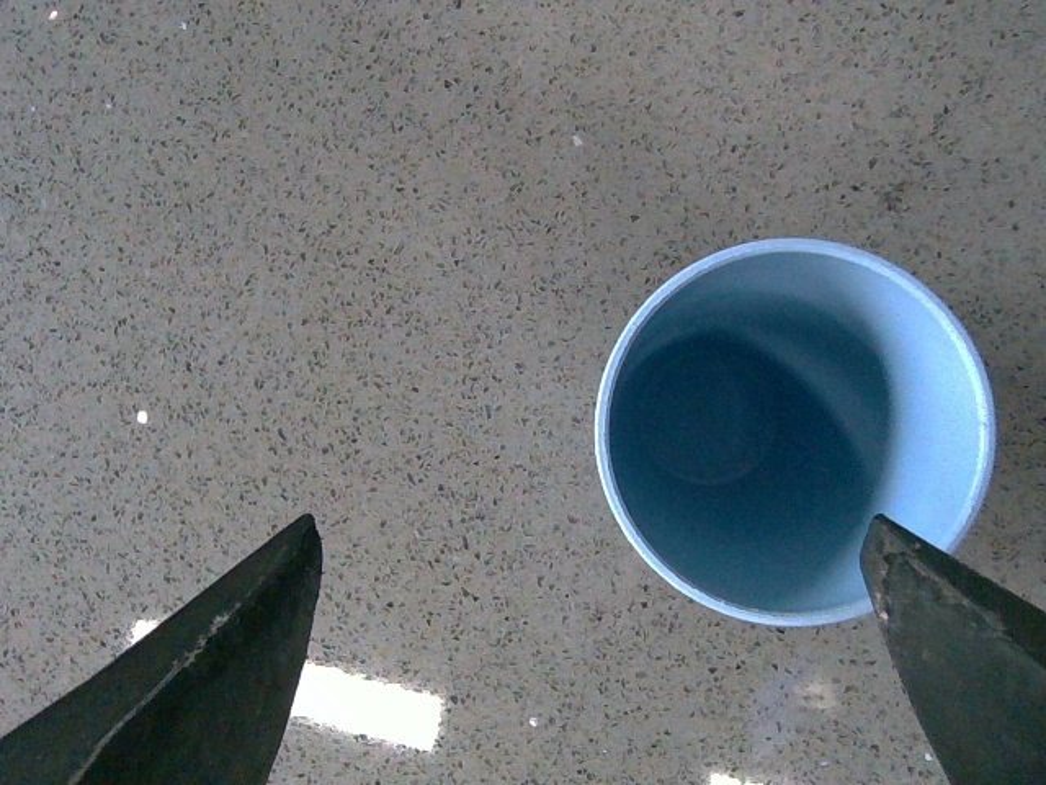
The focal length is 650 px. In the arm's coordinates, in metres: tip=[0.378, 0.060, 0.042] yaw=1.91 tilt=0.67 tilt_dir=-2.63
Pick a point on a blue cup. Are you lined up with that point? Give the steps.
Blue cup: at (793, 391)
Spot straight below the gripper: (589, 513)
Offset right in the image ≈ 0.072 m
Offset up in the image ≈ 0.044 m
Image right, in the arm's axes = (cos(yaw), sin(yaw)) = (cos(1.91), sin(1.91)) = (-0.333, 0.943)
Image up, in the arm's axes = (-sin(yaw), cos(yaw)) = (-0.943, -0.333)
Move = offset right × image right + offset up × image up = 0.072 × (-0.333, 0.943) + 0.044 × (-0.943, -0.333) = (-0.065, 0.053) m
New position = tip + move = (0.378, 0.060) + (-0.065, 0.053) = (0.313, 0.113) m
Distance to move = √((-0.065)² + 0.053²) = 0.084 m
Lined up (within 0.02 m)? 0.084 ≥ 0.02, so no
